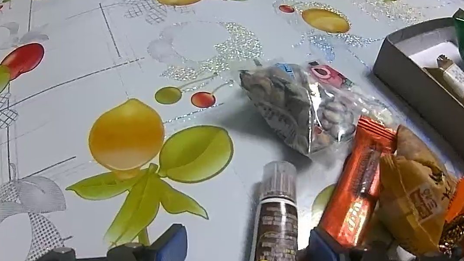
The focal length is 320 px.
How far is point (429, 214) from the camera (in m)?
0.152
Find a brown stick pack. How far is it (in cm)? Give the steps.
Location: (274, 237)
Endpoints: (252, 239), (297, 243)
Size in pixels = √((297 - 252)² + (243 - 239)²) = 45 px
Real size ≈ 2.2 cm
Depth = focal length × real size / size in pixels = 320 × 2.2 / 45 = 15.6 cm
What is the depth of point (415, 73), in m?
0.236
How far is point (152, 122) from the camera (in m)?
0.218
